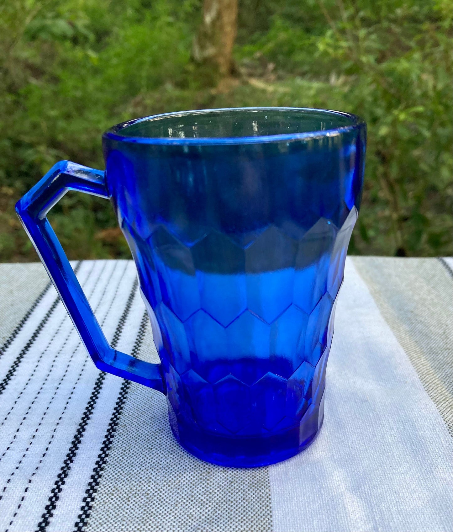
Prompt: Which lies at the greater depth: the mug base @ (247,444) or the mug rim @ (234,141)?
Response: the mug base

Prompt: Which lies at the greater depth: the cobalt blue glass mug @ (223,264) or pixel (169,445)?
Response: pixel (169,445)

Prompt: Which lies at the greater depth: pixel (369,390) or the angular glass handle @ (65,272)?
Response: pixel (369,390)

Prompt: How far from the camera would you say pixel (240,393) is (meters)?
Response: about 0.27 m

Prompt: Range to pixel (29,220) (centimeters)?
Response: about 26 cm

